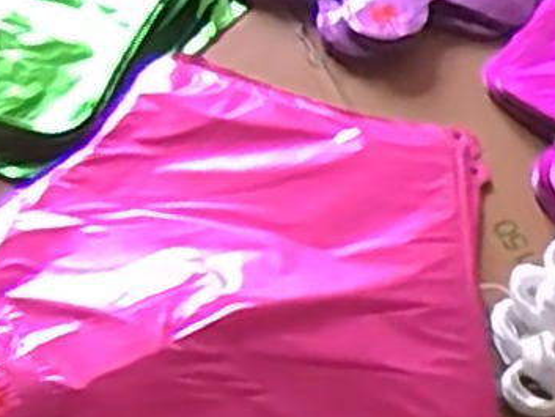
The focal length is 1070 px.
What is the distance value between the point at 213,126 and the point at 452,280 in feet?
0.466

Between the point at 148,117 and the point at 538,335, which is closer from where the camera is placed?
the point at 538,335

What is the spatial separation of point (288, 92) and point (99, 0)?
138mm

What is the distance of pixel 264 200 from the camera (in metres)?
0.514

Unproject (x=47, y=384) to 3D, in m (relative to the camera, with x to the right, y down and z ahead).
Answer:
(-0.096, 0.074, 0.446)

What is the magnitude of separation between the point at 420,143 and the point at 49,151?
7.34 inches

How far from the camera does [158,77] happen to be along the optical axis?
0.566 m

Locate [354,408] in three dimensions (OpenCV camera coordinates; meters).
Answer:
(0.032, 0.084, 0.452)

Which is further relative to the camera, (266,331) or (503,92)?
(503,92)

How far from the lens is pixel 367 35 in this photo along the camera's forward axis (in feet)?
1.890

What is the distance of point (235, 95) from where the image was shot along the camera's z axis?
55.6 cm

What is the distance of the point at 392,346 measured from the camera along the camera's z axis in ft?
1.537

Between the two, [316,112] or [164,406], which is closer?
[164,406]

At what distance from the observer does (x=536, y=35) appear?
59.0 cm

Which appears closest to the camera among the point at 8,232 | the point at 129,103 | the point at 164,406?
the point at 164,406

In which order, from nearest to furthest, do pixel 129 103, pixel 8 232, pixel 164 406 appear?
1. pixel 164 406
2. pixel 8 232
3. pixel 129 103

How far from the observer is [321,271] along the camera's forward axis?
0.489m

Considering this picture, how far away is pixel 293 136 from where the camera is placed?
53.9cm

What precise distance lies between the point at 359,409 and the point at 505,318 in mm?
82

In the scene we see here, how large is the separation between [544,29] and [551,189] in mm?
110

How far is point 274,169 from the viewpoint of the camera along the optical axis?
0.526 m

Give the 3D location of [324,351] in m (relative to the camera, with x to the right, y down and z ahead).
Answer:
(0.020, 0.062, 0.465)

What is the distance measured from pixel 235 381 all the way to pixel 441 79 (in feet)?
0.719
